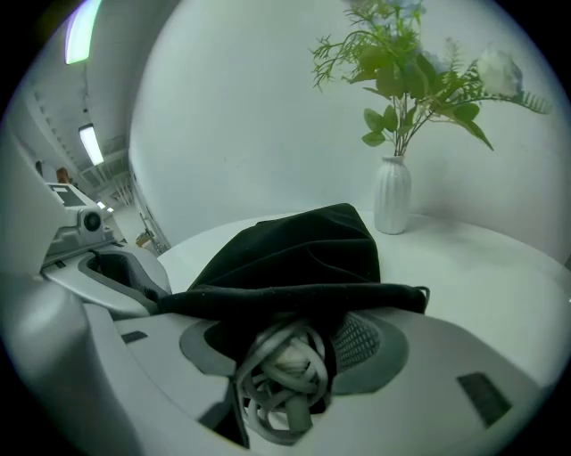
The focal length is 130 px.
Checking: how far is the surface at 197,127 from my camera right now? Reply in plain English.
Looks like 39.5 cm.
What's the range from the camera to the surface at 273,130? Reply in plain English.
The surface at 273,130 sits about 29.9 cm away.
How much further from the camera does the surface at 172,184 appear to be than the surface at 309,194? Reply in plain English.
About 34.8 cm.
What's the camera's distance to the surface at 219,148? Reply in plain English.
Around 40.6 cm.
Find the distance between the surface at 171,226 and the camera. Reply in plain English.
About 78.8 cm from the camera.
